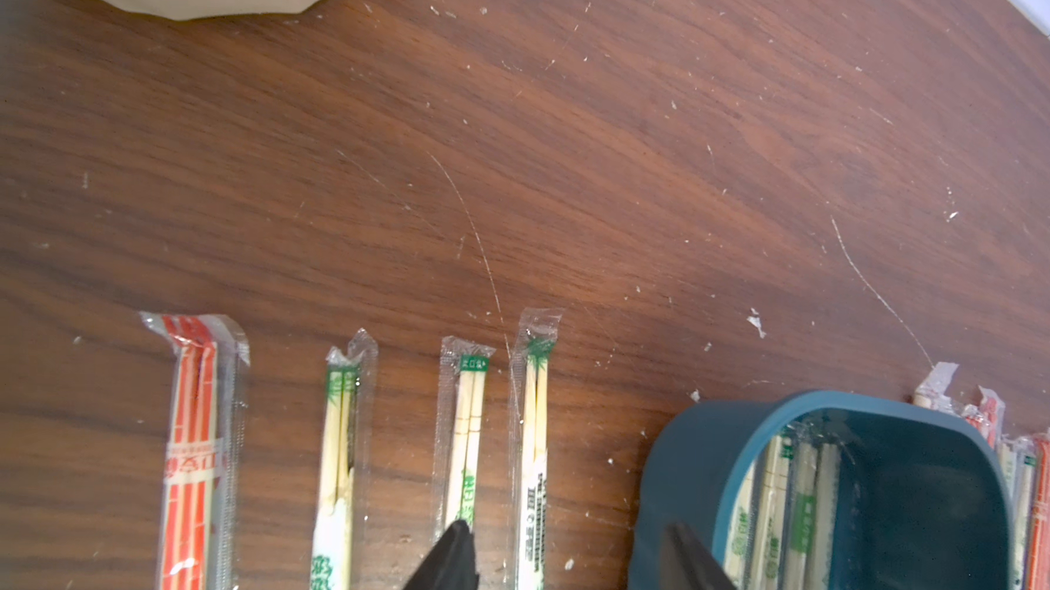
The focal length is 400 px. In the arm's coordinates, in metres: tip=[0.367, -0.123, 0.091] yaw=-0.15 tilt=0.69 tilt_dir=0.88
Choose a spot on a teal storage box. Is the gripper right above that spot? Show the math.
Teal storage box: pixel (923, 539)
Going straight down, the gripper lands at: (496, 451)
Gap right in the picture ≈ 0.215 m
Gap up in the picture ≈ -0.055 m
Picture right, in the arm's axes = (cos(yaw), sin(yaw)) = (cos(-0.15), sin(-0.15)) = (0.989, -0.149)
Picture up, in the arm's axes = (-sin(yaw), cos(yaw)) = (0.149, 0.989)
Move = gap right * picture right + gap up * picture up = 0.215 * (0.989, -0.149) + (-0.055) * (0.149, 0.989) = (0.204, -0.086) m
New position = tip + move = (0.367, -0.123) + (0.204, -0.086) = (0.571, -0.209) m
Distance to move = sqrt(0.204^2 + (-0.086)^2) = 0.221 m
Lined up (within 0.02 m)? 0.221 >= 0.02, so no
